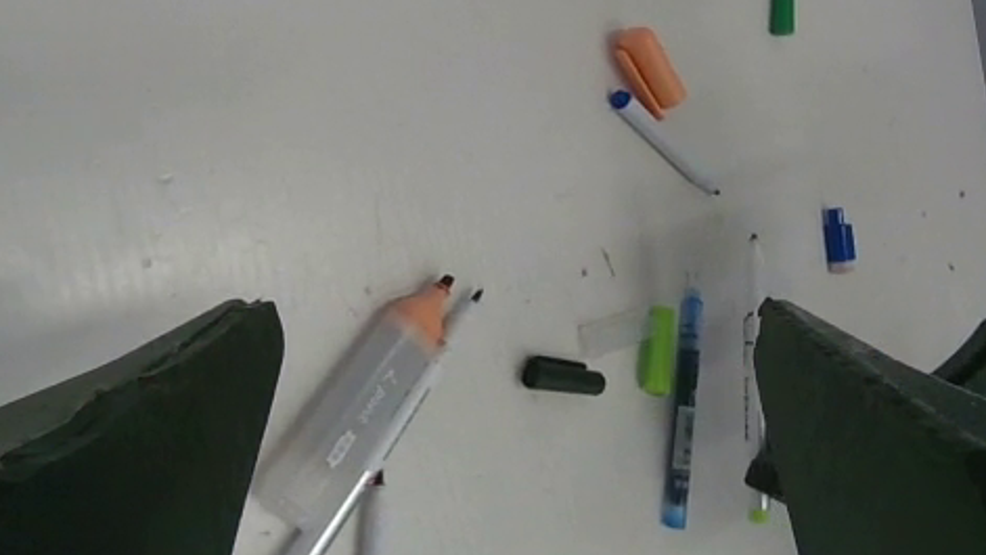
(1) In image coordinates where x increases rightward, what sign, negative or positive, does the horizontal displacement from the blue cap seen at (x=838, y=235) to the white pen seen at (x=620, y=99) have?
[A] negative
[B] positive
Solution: A
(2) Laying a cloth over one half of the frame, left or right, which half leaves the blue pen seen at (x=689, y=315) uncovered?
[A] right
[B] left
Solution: B
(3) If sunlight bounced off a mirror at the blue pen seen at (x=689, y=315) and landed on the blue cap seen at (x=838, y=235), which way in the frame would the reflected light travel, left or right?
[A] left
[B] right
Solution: B
